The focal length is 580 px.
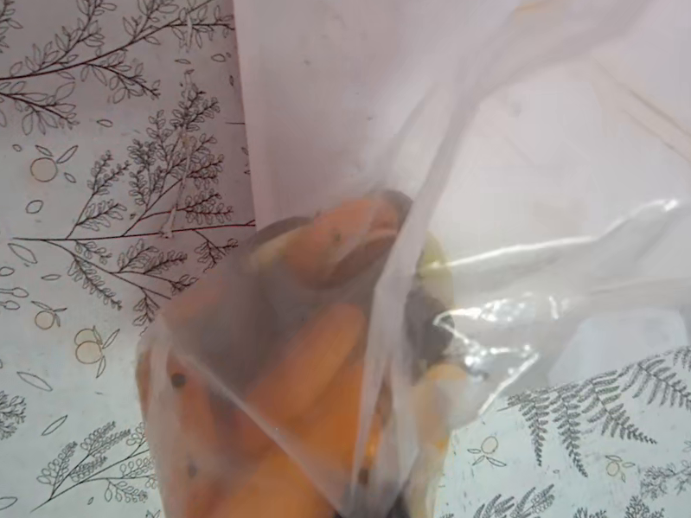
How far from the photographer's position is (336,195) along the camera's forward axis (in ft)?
0.797

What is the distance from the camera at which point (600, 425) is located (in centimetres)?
29.8

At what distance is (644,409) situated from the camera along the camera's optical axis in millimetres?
302

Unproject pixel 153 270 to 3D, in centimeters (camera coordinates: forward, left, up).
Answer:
(23.8, 7.6, -0.3)

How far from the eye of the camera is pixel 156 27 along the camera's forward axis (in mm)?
221

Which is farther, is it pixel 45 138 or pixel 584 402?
pixel 584 402

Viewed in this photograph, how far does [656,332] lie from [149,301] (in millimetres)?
243

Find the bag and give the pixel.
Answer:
(599, 143)

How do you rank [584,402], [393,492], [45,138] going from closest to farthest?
[393,492], [45,138], [584,402]

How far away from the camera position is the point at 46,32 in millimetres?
214

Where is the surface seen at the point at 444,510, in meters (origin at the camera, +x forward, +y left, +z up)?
(0.287, -0.047, -0.108)

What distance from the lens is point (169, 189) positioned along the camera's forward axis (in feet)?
0.765

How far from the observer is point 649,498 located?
0.312 m

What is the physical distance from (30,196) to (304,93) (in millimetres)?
109

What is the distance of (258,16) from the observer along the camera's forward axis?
0.221 metres

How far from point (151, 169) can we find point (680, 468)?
300 mm

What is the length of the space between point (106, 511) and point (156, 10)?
18.8cm
